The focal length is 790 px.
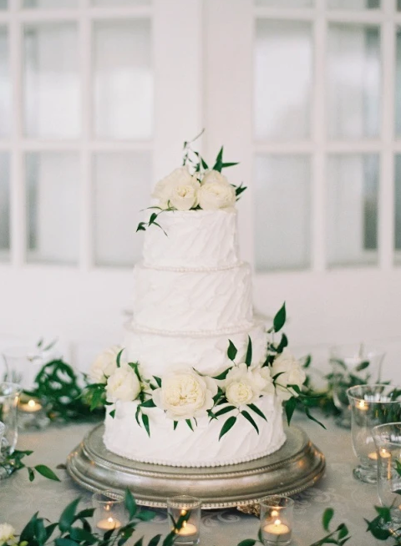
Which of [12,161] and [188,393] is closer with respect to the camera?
[188,393]

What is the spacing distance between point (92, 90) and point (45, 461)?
4.41ft

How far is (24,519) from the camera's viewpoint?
1.45 meters

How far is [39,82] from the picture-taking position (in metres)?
2.75

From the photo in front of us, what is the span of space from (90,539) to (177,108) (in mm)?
1590

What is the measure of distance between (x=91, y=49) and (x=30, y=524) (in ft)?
5.85

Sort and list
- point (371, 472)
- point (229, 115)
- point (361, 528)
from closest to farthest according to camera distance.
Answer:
point (361, 528) → point (371, 472) → point (229, 115)

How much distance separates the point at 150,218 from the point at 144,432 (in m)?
0.43

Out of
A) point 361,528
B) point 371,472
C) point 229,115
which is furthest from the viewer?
point 229,115

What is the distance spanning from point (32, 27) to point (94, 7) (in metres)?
0.27

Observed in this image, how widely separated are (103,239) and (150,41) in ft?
2.26

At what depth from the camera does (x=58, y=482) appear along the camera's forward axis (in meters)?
1.66

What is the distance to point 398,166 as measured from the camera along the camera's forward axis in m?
2.82

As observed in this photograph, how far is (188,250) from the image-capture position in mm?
1605

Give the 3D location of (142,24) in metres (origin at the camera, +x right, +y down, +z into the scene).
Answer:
(-0.19, -0.83, 2.63)

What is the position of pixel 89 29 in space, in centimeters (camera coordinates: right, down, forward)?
(-37, -81, 261)

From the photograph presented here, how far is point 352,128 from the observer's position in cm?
278

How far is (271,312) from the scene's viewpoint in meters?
2.65

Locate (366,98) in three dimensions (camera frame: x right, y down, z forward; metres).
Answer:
(0.58, -0.61, 2.78)

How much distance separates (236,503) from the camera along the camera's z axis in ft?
4.85

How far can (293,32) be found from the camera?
266cm

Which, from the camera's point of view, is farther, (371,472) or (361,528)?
(371,472)

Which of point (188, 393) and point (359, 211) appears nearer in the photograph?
point (188, 393)
